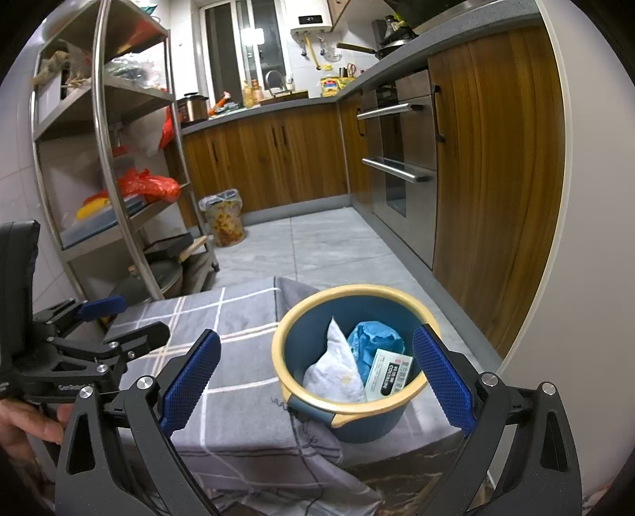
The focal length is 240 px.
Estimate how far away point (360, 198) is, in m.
1.43
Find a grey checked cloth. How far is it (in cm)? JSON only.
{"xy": [234, 330], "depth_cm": 44.6}
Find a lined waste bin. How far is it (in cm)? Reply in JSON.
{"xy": [224, 218], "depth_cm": 133.1}
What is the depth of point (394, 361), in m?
0.41
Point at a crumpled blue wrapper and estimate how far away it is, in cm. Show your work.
Pixel: (375, 337)
Endpoints: (354, 359), (394, 328)
Size in the image = √((394 − 354)² + (359 − 328)²) = 51 px
Real size ≈ 9.6 cm
Depth = focal length × real size / size in the image = 240 × 9.6 / 51 = 45.2 cm
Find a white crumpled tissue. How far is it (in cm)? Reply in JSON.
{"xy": [337, 369], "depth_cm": 41.6}
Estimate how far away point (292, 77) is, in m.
1.66
